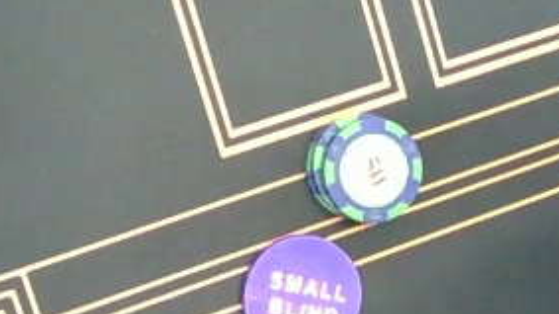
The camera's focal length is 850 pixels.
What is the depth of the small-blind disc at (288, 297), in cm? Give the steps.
Physical size ≈ 4.8 cm
Opposite edges: (241, 297), (362, 297)
Apparent size = 362 - 241 = 121 px
Distance from the camera = focal length × physical size / apparent size = 850 × 4.8 / 121 = 33.7 cm
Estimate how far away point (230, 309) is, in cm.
32.4
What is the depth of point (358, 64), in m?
0.328
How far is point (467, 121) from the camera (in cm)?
34.0
